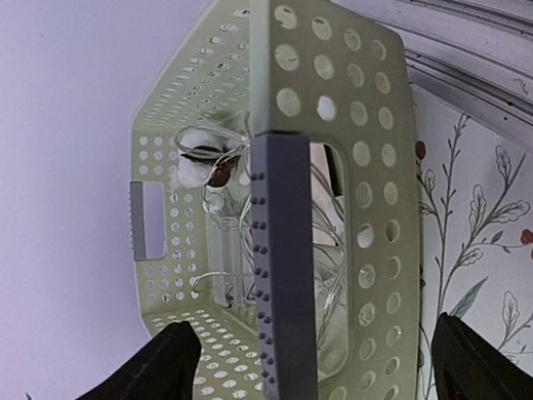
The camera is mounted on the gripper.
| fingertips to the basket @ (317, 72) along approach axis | 1.9 in |
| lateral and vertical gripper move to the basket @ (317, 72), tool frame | right: 0.1 in, up: 2.6 in |
